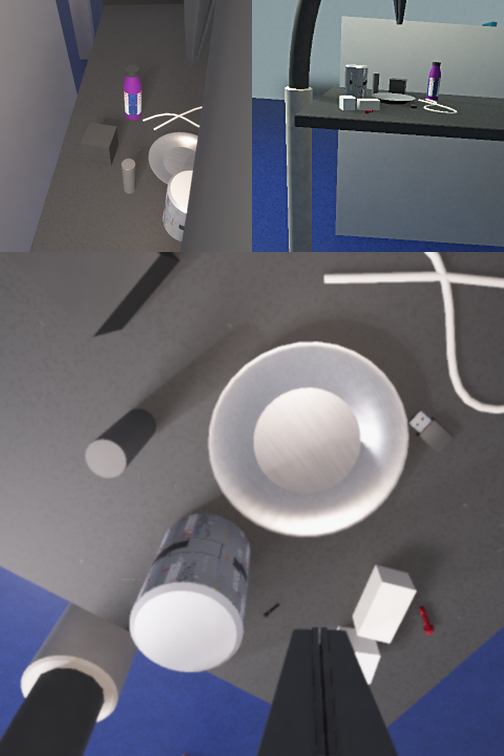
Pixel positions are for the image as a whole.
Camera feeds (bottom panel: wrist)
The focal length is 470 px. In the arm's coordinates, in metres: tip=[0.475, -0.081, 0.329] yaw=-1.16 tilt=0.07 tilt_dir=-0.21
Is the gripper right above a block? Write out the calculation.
Block: pixel (93, 272)
Going straight down, the gripper lands at: (292, 428)
Offset right in the picture: about -0.112 m
Offset up in the picture: about 0.101 m
Picture right, in the arm's axes = (cos(yaw), sin(yaw)) = (cos(-1.16), sin(-1.16)) = (0.399, -0.917)
Picture up, in the arm's axes = (-sin(yaw), cos(yaw)) = (0.917, 0.399)
Move = offset right * picture right + offset up * picture up = -0.112 * (0.399, -0.917) + 0.101 * (0.917, 0.399) = (0.048, 0.143) m
Target = tip + move = (0.475, -0.081) + (0.048, 0.143) = (0.523, 0.062) m
Distance to move = sqrt(0.048^2 + 0.143^2) = 0.151 m
Lined up (within 0.02 m)? 0.151 >= 0.02, so no
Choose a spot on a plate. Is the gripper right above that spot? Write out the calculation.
Plate: pixel (309, 439)
Going straight down, the gripper lands at: (292, 428)
Offset right in the picture: about 0.013 m
Offset up in the picture: about -0.009 m
Picture right, in the arm's axes = (cos(yaw), sin(yaw)) = (cos(-1.16), sin(-1.16)) = (0.399, -0.917)
Picture up, in the arm's axes = (-sin(yaw), cos(yaw)) = (0.917, 0.399)
Move = offset right * picture right + offset up * picture up = 0.013 * (0.399, -0.917) + (-0.009) * (0.917, 0.399) = (-0.003, -0.016) m
Target = tip + move = (0.475, -0.081) + (-0.003, -0.016) = (0.472, -0.097) m
Distance to move = sqrt((-0.003)^2 + (-0.016)^2) = 0.016 m
Lined up (within 0.02 m)? 0.016 < 0.02, so yes
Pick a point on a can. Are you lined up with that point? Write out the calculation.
Can: pixel (194, 596)
Going straight down, the gripper lands at: (292, 428)
Offset right in the picture: about -0.063 m
Offset up in the picture: about -0.077 m
Picture right, in the arm's axes = (cos(yaw), sin(yaw)) = (cos(-1.16), sin(-1.16)) = (0.399, -0.917)
Picture up, in the arm's axes = (-sin(yaw), cos(yaw)) = (0.917, 0.399)
Move = offset right * picture right + offset up * picture up = -0.063 * (0.399, -0.917) + (-0.077) * (0.917, 0.399) = (-0.096, 0.027) m
Target = tip + move = (0.475, -0.081) + (-0.096, 0.027) = (0.379, -0.054) m
Distance to move = sqrt((-0.096)^2 + 0.027^2) = 0.100 m
Lined up (within 0.02 m)? 0.100 >= 0.02, so no
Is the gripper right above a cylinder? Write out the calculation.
Cylinder: pixel (120, 443)
Going straight down, the gripper lands at: (292, 428)
Offset right in the picture: about -0.106 m
Offset up in the picture: about 0.010 m (measured parallel to the ground, though from here the point appears below the landing spot)
Picture right, in the arm's axes = (cos(yaw), sin(yaw)) = (cos(-1.16), sin(-1.16)) = (0.399, -0.917)
Picture up, in the arm's axes = (-sin(yaw), cos(yaw)) = (0.917, 0.399)
Move = offset right * picture right + offset up * picture up = -0.106 * (0.399, -0.917) + 0.010 * (0.917, 0.399) = (-0.033, 0.101) m
Target = tip + move = (0.475, -0.081) + (-0.033, 0.101) = (0.442, 0.020) m
Distance to move = sqrt((-0.033)^2 + 0.101^2) = 0.106 m
Lined up (within 0.02 m)? 0.106 >= 0.02, so no
